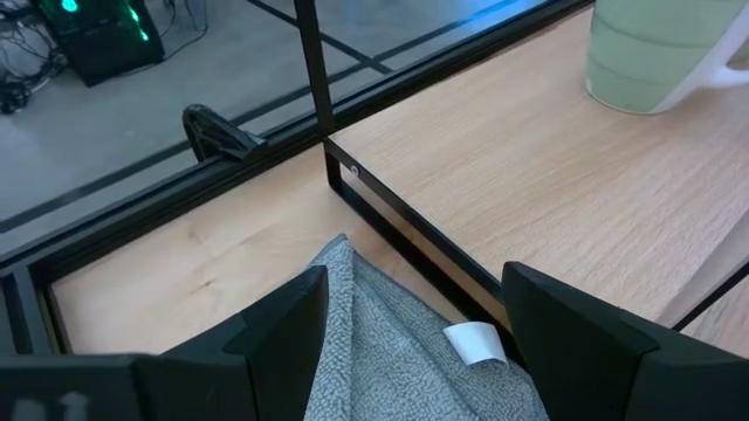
Horizontal and vertical move so the jaws point at the pale green ceramic mug?
Answer: Right by 14.9 cm, up by 7.4 cm.
How much do the fingers need to go left or right to get in line with the grey cloth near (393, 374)?
Answer: Left by 0.3 cm.
How far does the hand need to go straight ahead to be even with the pale green ceramic mug?
Answer: 13.2 cm.
How far does the grey cloth lie from the point of view of this shot?
Answer: 16.9 cm.
Does pointing the jaws straight at the grey cloth require an upward or a downward shift in the gripper camera image?
Answer: Down.
